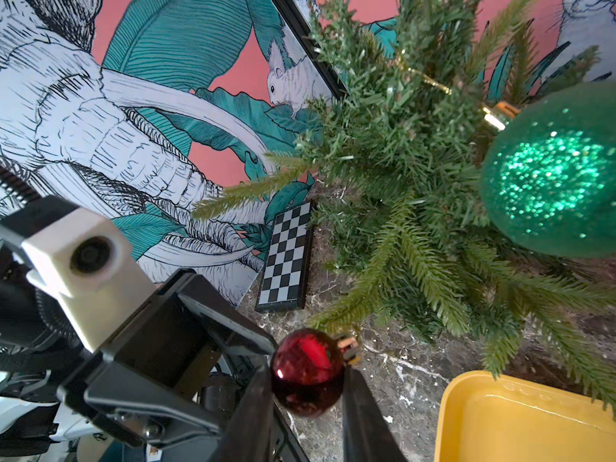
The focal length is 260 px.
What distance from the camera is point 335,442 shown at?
411mm

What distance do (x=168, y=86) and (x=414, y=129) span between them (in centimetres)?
60.0

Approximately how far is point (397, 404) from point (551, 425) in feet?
0.57

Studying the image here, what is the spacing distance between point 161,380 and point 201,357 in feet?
0.09

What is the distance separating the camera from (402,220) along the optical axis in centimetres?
20.0

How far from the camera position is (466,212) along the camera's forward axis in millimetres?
155

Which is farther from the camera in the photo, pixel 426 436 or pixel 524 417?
pixel 426 436

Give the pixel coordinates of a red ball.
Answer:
(304, 360)

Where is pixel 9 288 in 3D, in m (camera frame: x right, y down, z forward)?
(-0.187, 0.033, 0.157)

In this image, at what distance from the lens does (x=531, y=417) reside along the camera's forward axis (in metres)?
0.29

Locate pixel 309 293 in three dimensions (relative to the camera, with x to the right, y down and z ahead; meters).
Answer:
(0.004, 0.134, 0.592)

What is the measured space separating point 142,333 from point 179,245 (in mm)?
560

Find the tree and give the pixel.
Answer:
(408,180)

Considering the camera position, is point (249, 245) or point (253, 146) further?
point (249, 245)

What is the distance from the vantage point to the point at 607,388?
159mm

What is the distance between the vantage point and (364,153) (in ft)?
0.66

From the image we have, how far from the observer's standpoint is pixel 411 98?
5.28 inches

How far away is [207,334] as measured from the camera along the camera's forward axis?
18.5cm

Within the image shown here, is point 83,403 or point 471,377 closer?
point 83,403
